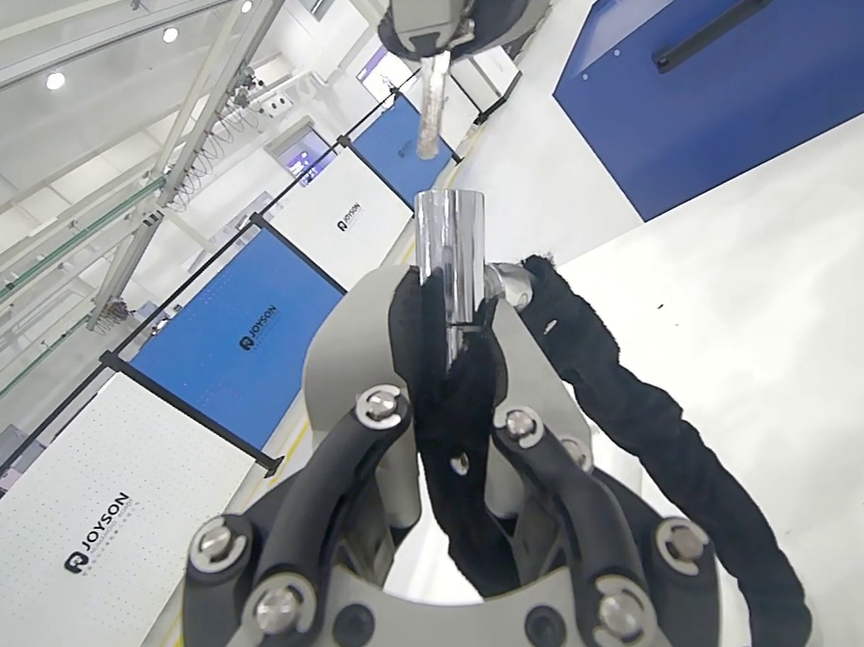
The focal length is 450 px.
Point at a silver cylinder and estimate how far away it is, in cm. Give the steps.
Pixel: (450, 222)
Edges: (450, 189), (450, 365)
Size in the image = 365 − 189 = 176 px
Physical size ≈ 4.7 cm
Depth = focal length × physical size ÷ size in the image = 450 × 4.7 ÷ 176 = 12.0 cm
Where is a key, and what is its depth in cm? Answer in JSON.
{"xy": [433, 67], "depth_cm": 13.9}
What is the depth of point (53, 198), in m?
4.836
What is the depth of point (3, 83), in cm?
321.6
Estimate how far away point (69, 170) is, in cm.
479.0
